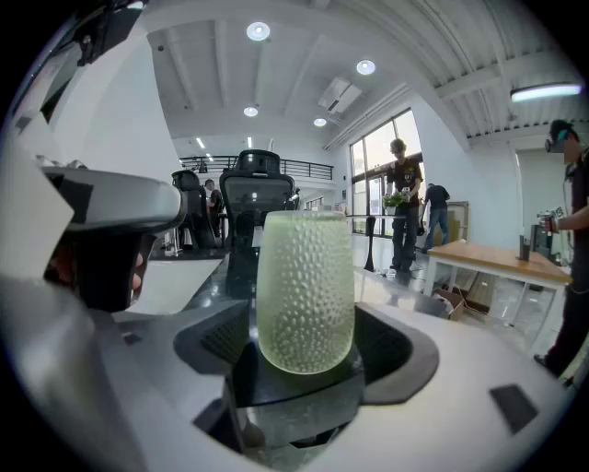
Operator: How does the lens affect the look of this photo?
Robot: Fisheye distortion with dark corners
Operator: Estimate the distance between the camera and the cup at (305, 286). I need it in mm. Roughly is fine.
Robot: 70 millimetres.
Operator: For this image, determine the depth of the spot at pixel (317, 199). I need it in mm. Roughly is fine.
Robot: Somewhere near 6023 millimetres.
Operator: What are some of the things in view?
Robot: A bumpy container, office chairs, people, a table, windows and ceiling lights
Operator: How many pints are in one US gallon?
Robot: 8 pints
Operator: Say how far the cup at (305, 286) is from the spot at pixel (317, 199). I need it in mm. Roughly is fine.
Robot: They're about 6224 millimetres apart.
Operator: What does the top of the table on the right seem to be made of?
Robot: It looks like wood or a wood-look board.
